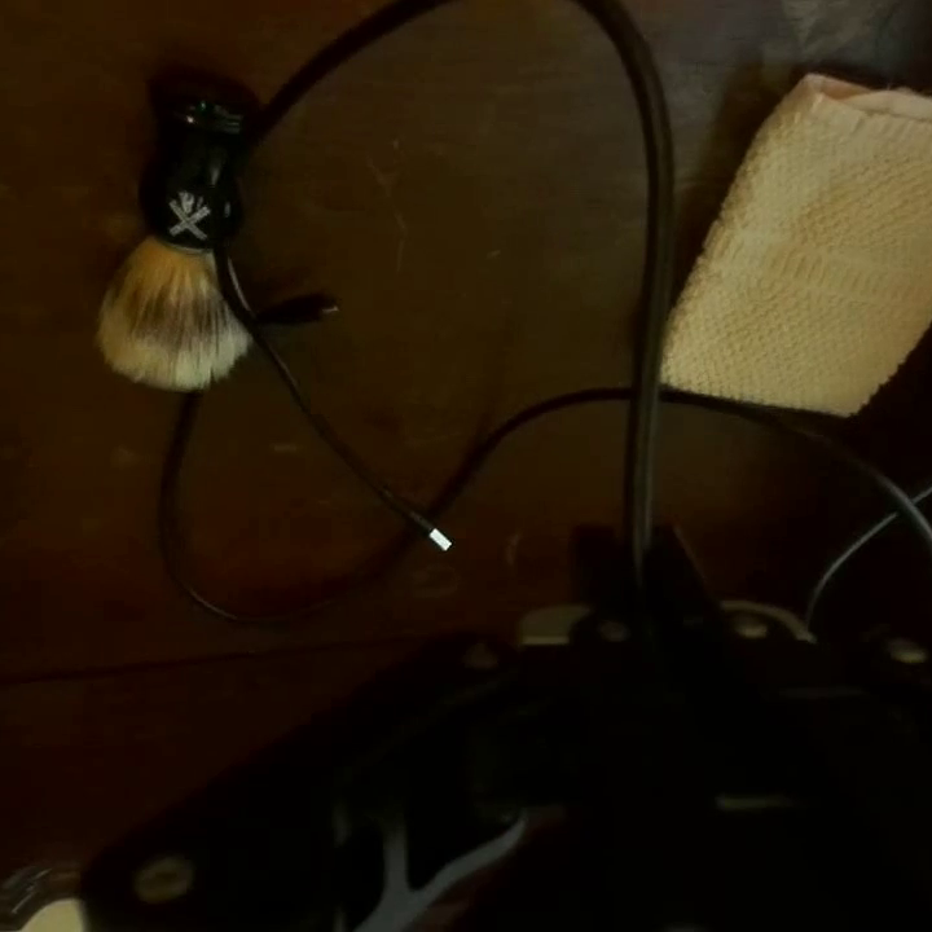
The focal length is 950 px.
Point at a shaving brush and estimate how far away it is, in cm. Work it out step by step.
Position in the image: (171, 332)
Endpoints: (173, 390), (175, 75)
Apparent size = √((175 − 173)² + (390 − 75)²) = 315 px
Actual size ≈ 11.6 cm
Depth = focal length × actual size ÷ apparent size = 950 × 11.6 ÷ 315 = 35.0 cm
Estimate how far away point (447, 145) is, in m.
0.354
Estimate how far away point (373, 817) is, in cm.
9.8
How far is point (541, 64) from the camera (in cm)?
34.2
